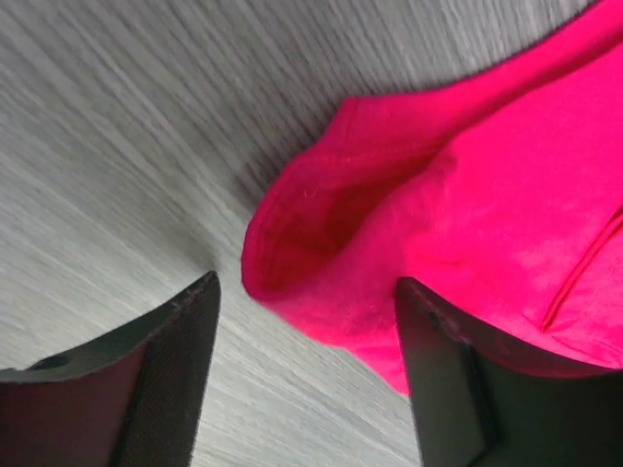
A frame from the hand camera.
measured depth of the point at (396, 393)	23.9 centimeters
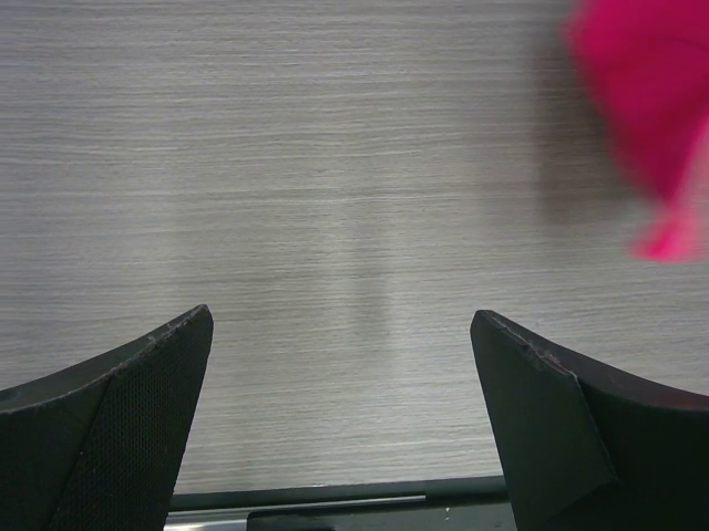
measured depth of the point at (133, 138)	34.2 centimeters
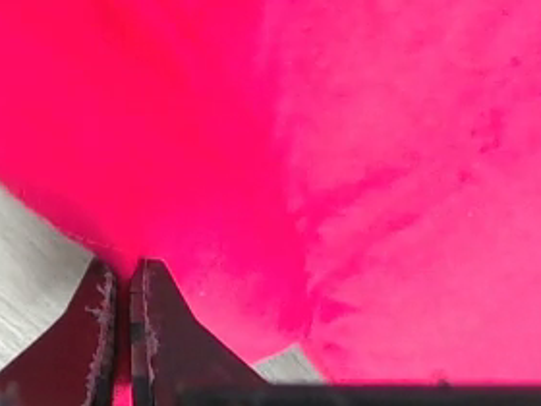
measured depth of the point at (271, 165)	27.0 centimeters
